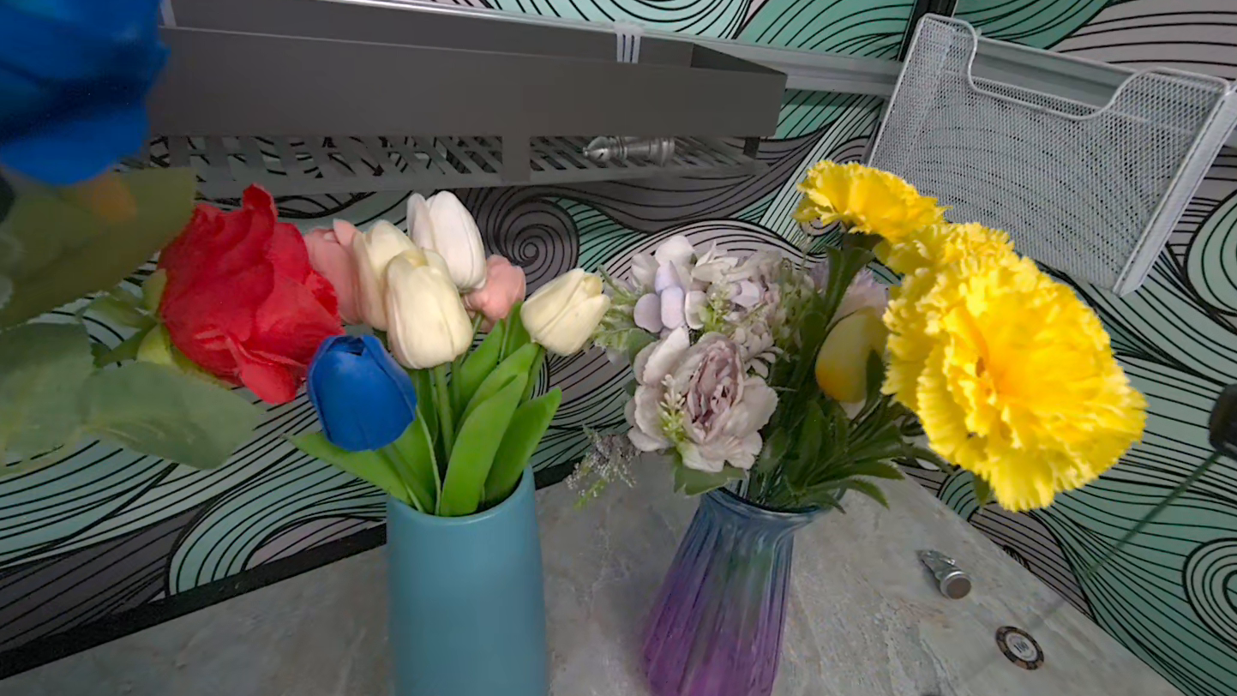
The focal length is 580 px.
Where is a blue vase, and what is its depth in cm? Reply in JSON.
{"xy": [465, 563], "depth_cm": 28.7}
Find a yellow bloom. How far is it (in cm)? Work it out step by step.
Position in the image: (854, 195)
Edges: (798, 186), (941, 217)
Size in the image = sqrt((941 - 798)**2 + (217 - 186)**2) = 146 px
True size ~ 6.5 cm
Depth = focal length * true size / size in the image = 580 * 6.5 / 146 = 25.8 cm
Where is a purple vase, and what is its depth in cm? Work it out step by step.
Position in the image: (711, 652)
Edges: (657, 595), (783, 626)
Size in the image = sqrt((783 - 657)**2 + (626 - 595)**2) = 130 px
True size ~ 9.0 cm
Depth = focal length * true size / size in the image = 580 * 9.0 / 130 = 40.2 cm
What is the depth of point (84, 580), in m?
0.43
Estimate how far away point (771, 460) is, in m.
0.29
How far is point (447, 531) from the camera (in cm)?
27.4
